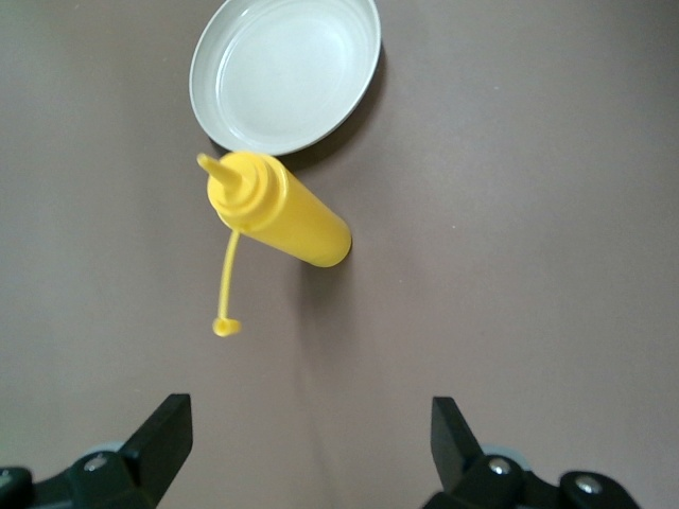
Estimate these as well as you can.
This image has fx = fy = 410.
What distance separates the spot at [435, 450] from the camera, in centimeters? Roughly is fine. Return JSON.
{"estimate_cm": 14}
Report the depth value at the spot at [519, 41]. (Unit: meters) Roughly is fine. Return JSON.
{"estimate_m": 0.34}
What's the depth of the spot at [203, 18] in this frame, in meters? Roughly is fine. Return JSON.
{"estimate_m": 0.46}
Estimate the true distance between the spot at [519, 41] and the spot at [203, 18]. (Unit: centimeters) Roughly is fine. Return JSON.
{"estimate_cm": 34}
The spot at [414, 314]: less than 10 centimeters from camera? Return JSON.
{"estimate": false}
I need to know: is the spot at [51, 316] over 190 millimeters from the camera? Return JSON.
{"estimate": true}
